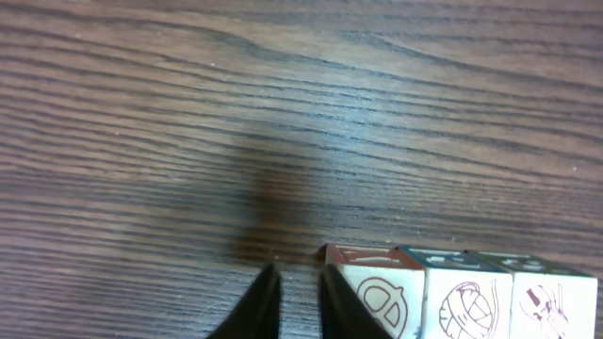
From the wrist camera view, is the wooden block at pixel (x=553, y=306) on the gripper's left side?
No.

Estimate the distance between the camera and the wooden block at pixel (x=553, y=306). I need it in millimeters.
100

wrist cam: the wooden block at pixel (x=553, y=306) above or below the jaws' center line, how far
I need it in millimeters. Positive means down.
12

